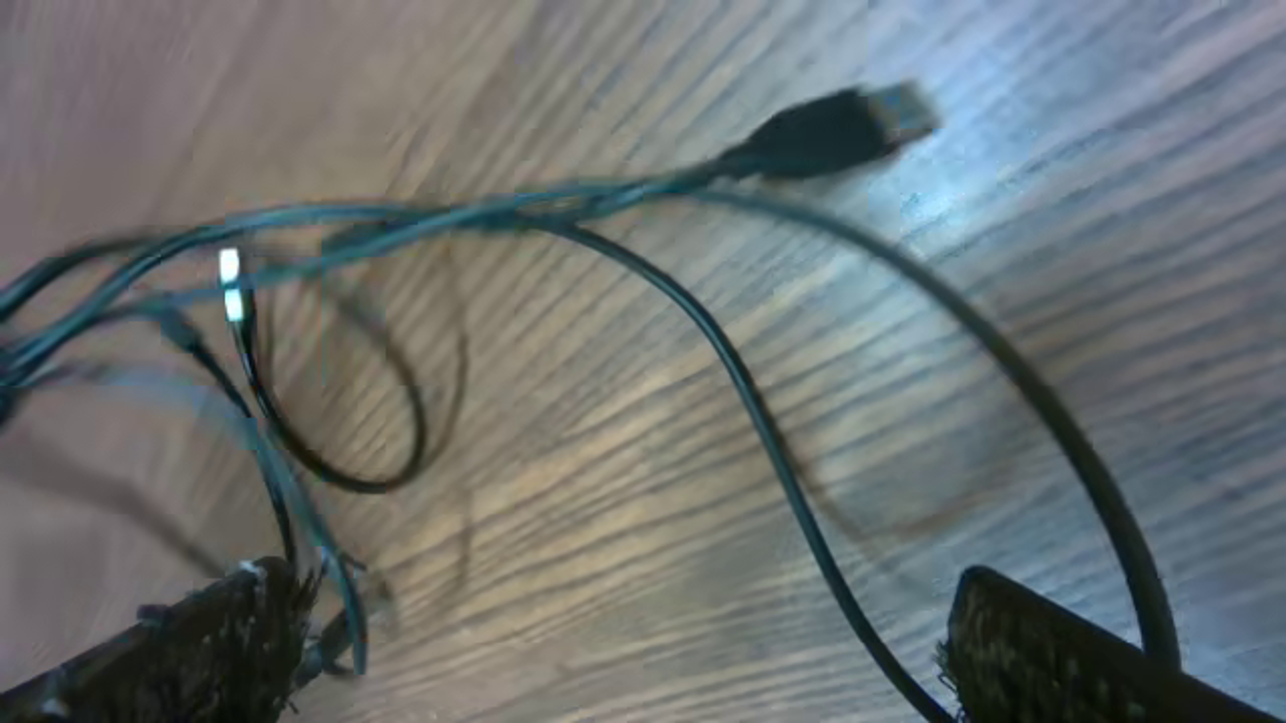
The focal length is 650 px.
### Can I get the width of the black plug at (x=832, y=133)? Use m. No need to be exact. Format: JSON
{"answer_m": 0.02}

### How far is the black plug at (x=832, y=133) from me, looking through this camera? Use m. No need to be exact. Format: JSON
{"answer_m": 0.16}

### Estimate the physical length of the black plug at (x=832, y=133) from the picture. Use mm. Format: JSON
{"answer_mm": 51}

